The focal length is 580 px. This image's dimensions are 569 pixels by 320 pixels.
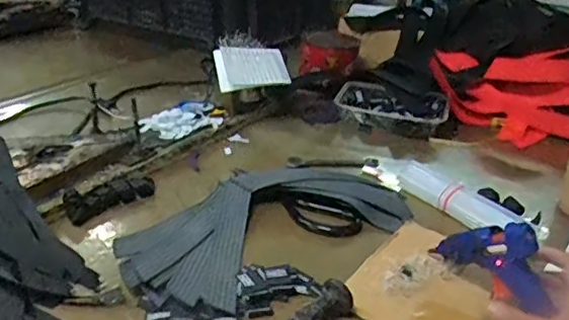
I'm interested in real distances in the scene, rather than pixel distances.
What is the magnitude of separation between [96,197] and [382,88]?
0.497 meters

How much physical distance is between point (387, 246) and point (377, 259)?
0.031 m

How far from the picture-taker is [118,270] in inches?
21.87

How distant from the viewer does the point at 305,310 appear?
1.640ft

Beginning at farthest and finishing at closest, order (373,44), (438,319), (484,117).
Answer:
1. (373,44)
2. (484,117)
3. (438,319)

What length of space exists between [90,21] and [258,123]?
2.211 ft

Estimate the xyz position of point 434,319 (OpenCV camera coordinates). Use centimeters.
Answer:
(13.5, 14.3, 52.6)

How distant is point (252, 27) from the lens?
118.7 cm

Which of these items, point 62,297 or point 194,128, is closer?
point 62,297

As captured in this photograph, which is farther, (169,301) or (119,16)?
(119,16)

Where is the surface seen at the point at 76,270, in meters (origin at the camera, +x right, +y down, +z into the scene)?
(-0.199, 0.106, 0.559)

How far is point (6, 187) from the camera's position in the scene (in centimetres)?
61.8

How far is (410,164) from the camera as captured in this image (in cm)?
75.8

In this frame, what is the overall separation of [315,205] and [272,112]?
1.045ft

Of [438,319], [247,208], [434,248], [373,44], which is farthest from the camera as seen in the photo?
[373,44]

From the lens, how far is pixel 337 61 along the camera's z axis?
1013mm

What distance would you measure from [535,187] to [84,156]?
1.922ft

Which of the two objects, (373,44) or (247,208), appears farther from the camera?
(373,44)

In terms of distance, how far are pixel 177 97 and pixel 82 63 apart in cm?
53.2

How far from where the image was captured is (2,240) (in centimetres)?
56.4

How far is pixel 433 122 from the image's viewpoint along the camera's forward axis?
2.813 feet

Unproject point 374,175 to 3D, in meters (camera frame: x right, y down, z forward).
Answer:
(0.117, 0.020, 0.761)

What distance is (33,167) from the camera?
67.3 cm
